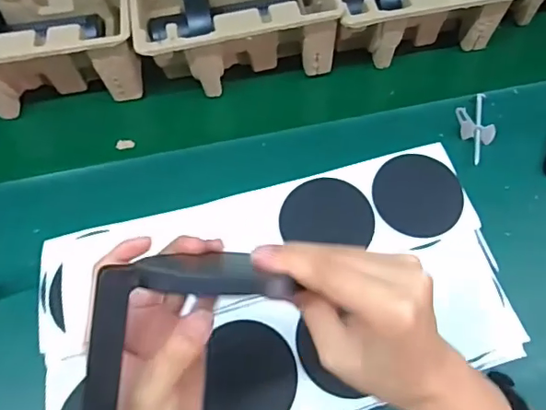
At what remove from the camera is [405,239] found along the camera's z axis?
1.692ft

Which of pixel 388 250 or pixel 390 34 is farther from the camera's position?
pixel 390 34

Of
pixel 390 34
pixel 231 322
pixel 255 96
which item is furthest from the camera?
pixel 255 96

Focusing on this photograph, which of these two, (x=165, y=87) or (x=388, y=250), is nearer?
(x=388, y=250)

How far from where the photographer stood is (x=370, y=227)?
0.52 metres

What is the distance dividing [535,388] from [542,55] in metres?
0.50

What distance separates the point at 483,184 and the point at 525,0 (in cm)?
27.6

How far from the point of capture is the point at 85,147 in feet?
2.17

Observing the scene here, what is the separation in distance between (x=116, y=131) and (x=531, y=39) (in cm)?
59.8

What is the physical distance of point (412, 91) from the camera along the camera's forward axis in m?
0.67

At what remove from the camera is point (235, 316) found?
0.48 metres

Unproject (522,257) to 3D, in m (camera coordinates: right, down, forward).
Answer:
(0.262, 0.054, 0.519)

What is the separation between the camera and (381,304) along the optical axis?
25.0cm

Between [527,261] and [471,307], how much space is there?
11.1cm

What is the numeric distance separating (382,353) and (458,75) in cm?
51.6

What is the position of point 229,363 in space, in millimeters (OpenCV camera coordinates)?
(-33, 131, 463)

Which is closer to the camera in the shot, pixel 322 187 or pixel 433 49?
pixel 322 187

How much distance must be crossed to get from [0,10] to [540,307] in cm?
66.1

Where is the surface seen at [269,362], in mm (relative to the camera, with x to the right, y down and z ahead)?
(0, 133, 466)

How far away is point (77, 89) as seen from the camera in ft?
2.05

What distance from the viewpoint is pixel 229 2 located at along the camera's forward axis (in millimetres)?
593

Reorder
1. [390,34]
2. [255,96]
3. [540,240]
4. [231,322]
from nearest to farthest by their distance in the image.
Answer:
1. [231,322]
2. [540,240]
3. [390,34]
4. [255,96]

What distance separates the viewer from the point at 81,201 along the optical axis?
0.56 metres
